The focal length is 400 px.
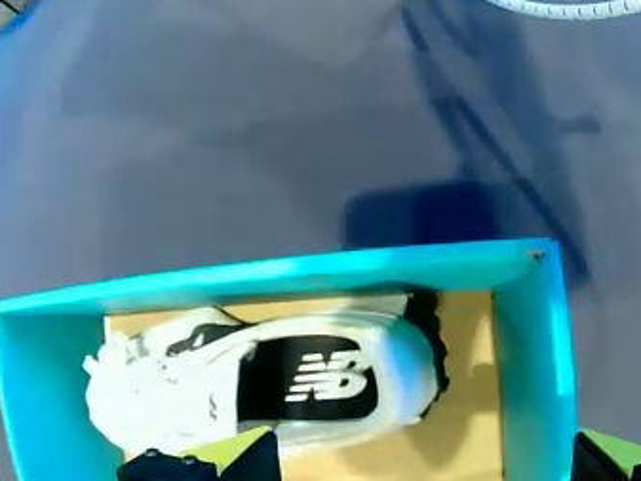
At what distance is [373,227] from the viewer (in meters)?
0.305

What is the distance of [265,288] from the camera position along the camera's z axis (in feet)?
0.675

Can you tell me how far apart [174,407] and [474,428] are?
208mm

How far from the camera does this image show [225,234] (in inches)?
13.28

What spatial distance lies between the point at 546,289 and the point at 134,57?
0.492 meters

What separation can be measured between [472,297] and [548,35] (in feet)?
0.845

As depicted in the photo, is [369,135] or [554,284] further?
[369,135]

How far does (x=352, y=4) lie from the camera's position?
0.351m

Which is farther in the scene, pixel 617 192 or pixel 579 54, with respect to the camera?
pixel 579 54

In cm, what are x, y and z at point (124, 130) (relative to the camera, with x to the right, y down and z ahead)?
(-22.2, -12.2, 39.6)

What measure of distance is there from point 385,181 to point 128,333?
0.270 m

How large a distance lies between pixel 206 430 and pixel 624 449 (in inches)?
7.31

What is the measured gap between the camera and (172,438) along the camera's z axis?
0.684 feet

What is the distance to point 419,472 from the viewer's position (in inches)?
10.22

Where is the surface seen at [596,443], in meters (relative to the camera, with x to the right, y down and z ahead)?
(0.066, 0.050, 0.072)

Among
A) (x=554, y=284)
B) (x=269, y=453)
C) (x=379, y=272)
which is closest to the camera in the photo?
(x=269, y=453)

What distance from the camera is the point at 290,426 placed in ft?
0.764

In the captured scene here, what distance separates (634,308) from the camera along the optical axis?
239 millimetres

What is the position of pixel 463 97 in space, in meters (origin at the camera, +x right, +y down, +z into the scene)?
(0.112, -0.121, 0.305)

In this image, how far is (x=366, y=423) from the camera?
184 mm

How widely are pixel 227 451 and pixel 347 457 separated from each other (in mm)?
220

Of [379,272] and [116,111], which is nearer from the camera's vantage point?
[379,272]

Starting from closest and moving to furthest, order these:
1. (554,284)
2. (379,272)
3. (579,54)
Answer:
(554,284) < (379,272) < (579,54)
